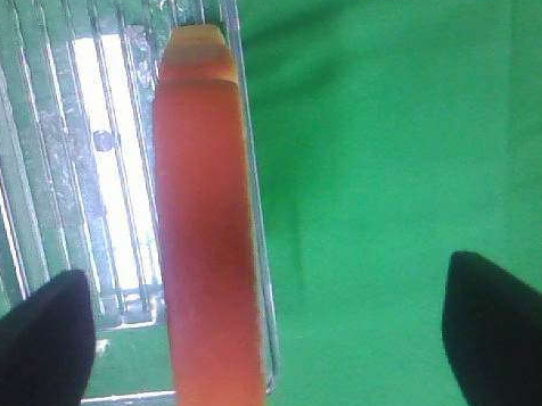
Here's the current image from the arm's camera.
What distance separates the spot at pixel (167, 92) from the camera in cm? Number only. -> 12.7
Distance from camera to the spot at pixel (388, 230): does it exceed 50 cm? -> no
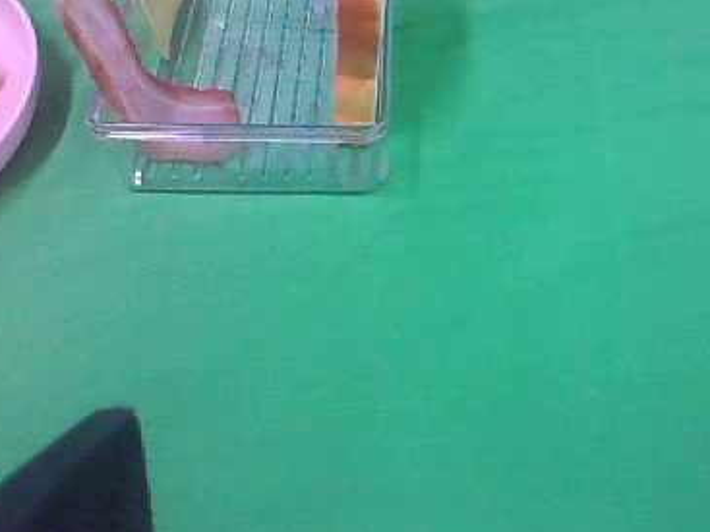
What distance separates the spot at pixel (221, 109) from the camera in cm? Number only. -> 47.1
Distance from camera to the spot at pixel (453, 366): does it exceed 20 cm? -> yes
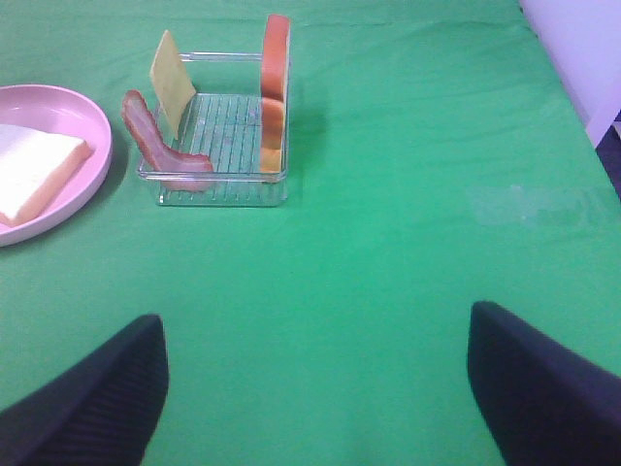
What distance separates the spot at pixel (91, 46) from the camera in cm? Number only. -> 61.5
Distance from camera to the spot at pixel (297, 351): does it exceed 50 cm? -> no
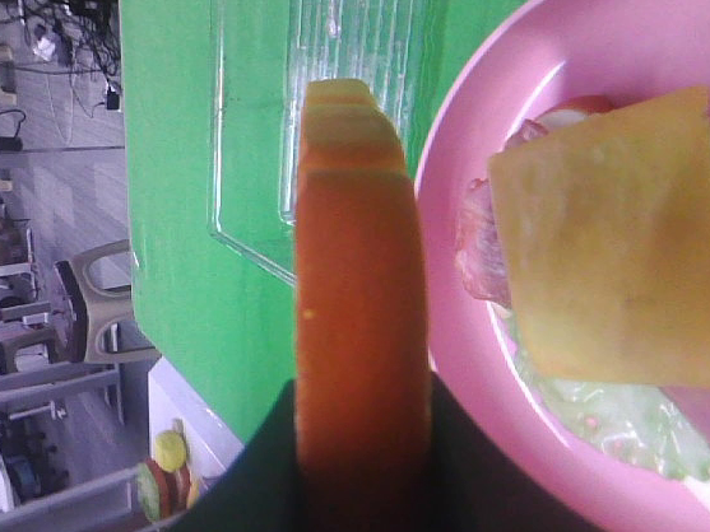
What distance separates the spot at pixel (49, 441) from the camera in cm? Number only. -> 363.7
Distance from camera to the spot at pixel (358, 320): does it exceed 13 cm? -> no
